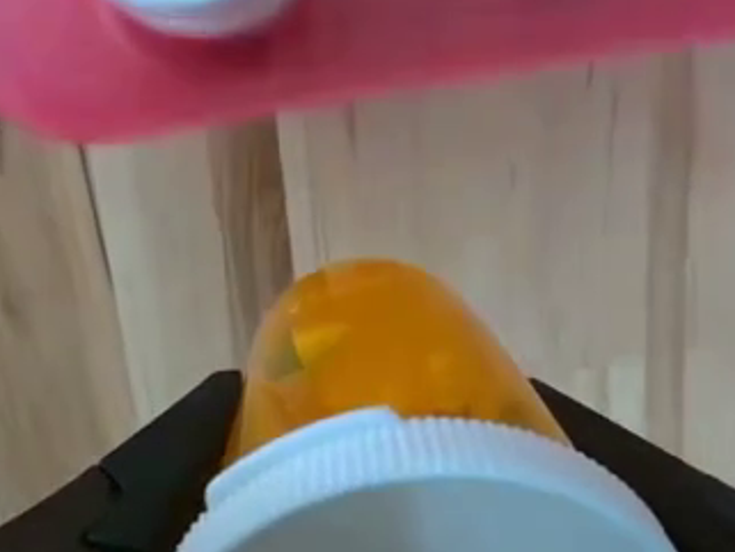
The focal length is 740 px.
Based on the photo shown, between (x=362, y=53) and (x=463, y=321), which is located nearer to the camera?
(x=463, y=321)

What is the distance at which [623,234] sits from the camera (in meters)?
0.189

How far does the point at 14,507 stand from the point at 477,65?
0.167 m

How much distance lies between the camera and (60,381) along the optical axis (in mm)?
187

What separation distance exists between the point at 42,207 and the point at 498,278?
0.113 metres

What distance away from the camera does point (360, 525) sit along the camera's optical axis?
5.5 cm

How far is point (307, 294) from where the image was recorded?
101 mm

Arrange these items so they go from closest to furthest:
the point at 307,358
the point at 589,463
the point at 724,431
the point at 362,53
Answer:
the point at 589,463
the point at 307,358
the point at 362,53
the point at 724,431

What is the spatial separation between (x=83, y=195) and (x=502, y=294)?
0.347 feet

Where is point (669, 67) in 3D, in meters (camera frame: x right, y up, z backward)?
(0.071, 0.049, -0.179)

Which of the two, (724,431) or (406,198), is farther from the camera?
(724,431)

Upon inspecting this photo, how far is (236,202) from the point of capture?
177 mm

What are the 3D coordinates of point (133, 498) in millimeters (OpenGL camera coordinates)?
(-22, -20, -67)

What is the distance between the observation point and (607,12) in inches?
6.85

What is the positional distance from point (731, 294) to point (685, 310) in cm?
1.2

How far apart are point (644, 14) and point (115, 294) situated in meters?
0.142

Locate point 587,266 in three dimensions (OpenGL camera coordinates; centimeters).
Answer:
(5.5, 0.2, -19.1)

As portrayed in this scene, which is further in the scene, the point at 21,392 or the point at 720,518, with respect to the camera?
the point at 21,392

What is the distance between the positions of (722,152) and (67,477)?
18.8cm

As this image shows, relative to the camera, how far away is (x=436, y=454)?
5.6cm

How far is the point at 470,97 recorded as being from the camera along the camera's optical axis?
0.176 metres

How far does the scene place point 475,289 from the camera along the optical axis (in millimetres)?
189

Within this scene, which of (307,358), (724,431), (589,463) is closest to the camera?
(589,463)
